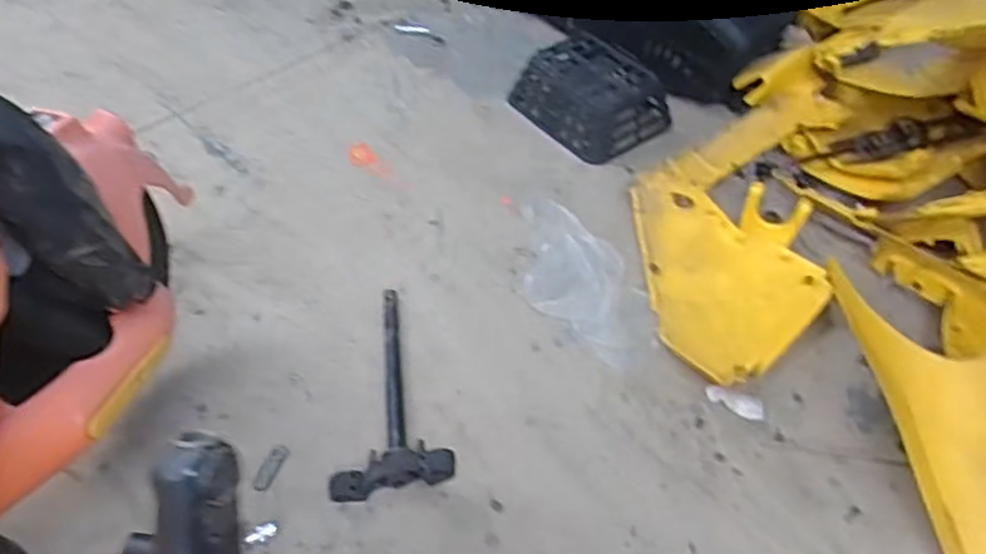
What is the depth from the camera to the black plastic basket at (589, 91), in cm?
161.9
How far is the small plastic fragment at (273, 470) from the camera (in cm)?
100.6
